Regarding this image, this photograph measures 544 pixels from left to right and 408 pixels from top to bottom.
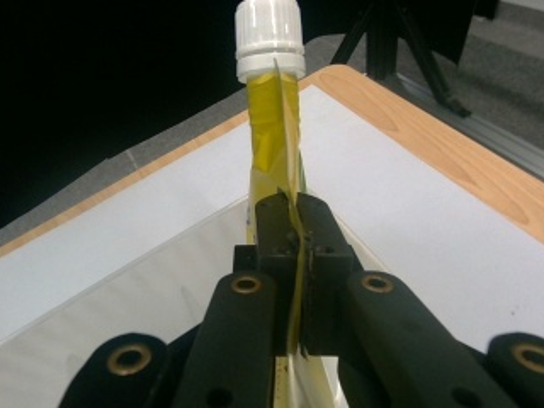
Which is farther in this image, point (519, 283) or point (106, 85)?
point (106, 85)

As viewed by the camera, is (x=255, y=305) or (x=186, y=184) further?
(x=186, y=184)

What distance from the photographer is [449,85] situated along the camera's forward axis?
122.9cm

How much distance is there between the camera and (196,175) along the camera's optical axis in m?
0.375

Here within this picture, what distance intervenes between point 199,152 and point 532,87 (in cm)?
132.6

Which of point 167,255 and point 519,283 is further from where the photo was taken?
point 519,283

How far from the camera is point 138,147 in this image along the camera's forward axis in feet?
4.514

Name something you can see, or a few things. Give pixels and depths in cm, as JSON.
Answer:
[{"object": "yellow pouch", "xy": [276, 153], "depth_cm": 11.2}, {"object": "cap", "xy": [267, 39], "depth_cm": 9.5}]

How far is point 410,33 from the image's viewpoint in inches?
47.73

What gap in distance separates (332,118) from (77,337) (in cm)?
29.8

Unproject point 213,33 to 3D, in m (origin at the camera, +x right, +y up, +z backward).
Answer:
(-0.180, 0.525, -1.123)

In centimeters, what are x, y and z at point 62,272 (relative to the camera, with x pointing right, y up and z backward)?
(-19.3, -6.3, -33.1)

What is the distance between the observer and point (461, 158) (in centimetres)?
34.5

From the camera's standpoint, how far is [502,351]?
0.186 feet

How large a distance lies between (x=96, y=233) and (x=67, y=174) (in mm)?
967

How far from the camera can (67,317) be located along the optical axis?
20.0cm

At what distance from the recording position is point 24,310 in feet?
1.027

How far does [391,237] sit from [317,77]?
0.817 feet
